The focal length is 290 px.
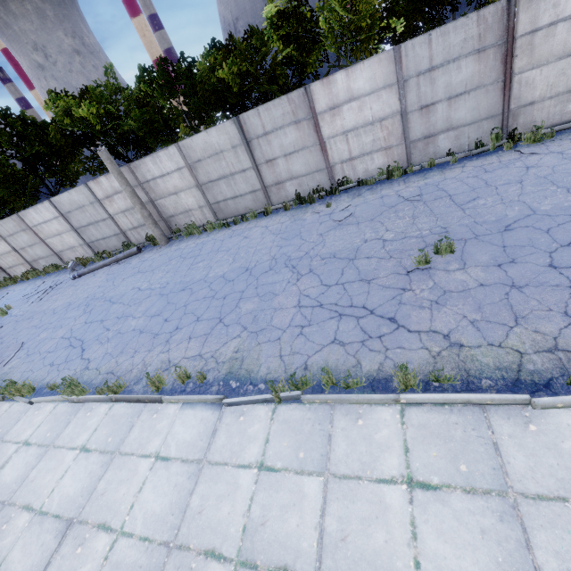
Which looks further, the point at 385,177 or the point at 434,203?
the point at 385,177

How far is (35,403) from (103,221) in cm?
1092

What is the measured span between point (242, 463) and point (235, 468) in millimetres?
123

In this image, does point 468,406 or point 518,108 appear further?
point 518,108

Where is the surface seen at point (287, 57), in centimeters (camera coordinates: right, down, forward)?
(9, -970, 1215)

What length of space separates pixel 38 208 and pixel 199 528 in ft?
62.2

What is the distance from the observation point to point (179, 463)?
4637 millimetres

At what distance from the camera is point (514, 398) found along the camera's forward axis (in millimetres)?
3533

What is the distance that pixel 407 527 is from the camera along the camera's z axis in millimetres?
3078

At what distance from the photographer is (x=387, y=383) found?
4.43m

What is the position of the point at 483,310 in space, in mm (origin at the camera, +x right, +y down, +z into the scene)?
(3345, 415, 4832)

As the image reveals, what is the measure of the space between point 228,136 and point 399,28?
318 inches

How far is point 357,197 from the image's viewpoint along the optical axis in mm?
10328

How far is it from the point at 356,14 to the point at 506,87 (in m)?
5.71

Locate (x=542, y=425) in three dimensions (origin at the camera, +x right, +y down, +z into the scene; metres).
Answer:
(3.01, 1.64, 3.34)

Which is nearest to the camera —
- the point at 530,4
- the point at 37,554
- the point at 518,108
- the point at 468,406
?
the point at 468,406

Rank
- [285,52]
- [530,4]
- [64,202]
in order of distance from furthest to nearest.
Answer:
[64,202], [285,52], [530,4]

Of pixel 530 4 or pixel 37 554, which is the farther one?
pixel 530 4

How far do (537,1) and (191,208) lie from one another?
43.7 feet

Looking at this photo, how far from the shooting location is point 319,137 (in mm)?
10734

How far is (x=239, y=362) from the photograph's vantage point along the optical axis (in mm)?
5941

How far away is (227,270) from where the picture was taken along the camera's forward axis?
9.50 meters

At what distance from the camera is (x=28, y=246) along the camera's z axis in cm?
1814
